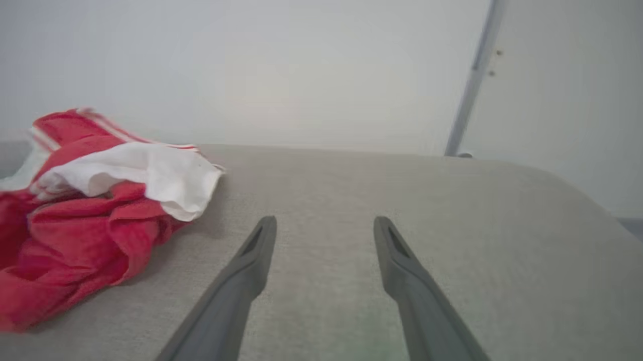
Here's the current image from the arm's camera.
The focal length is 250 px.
- Of pixel [326, 250] and pixel [421, 47], which lies nearer to the camera? Return JSON.
- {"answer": "pixel [326, 250]"}
- Need the closer of pixel [49, 236] and pixel [246, 13] to the camera. Return JSON.
- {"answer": "pixel [49, 236]"}
- Find the depth of pixel [511, 304]. [centimeters] Return JSON.
- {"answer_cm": 17.1}
- Give me the depth of pixel [122, 34]. [centimeters] Return JSON.
- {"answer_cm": 47.7}
- Depth of pixel [183, 20] from the viewer? [centimeters] Return JSON.
- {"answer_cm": 45.5}
